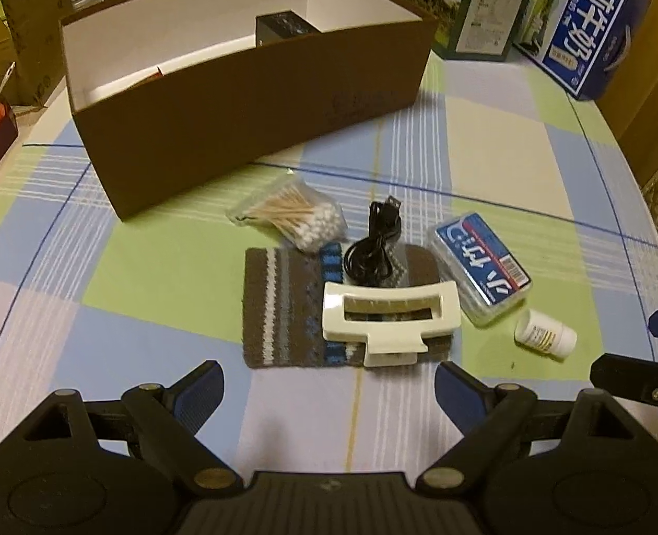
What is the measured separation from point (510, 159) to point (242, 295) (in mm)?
322

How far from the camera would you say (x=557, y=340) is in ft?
0.827

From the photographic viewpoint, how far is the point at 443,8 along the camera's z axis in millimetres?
434

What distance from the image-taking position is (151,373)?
236 mm

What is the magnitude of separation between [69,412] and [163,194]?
26.5cm

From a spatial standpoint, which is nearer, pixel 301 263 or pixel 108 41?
pixel 301 263

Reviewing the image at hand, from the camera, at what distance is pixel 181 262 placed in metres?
0.285

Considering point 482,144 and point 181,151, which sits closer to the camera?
point 181,151

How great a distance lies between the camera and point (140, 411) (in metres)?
0.080

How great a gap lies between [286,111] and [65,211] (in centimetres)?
22.4

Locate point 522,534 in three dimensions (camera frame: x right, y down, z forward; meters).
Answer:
(0.028, 0.039, 0.042)

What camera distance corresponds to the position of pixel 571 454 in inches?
2.30

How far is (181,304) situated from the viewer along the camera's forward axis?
26.6cm

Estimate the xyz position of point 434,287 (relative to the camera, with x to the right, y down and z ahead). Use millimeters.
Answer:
(65, 12, 234)

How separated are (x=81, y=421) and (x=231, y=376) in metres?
0.176

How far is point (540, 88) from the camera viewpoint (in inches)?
19.18

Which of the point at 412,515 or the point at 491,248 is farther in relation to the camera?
the point at 491,248

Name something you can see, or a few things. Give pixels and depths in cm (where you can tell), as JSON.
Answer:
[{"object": "black cable", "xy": [374, 248]}, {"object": "small white bottle", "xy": [545, 336], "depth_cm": 25.3}, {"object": "knitted striped pouch", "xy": [282, 306], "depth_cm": 25.4}, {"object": "open brown box", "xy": [256, 112], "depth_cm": 29.7}, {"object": "white hair clip", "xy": [389, 318], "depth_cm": 24.4}, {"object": "blue-labelled clear case", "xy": [481, 267]}]
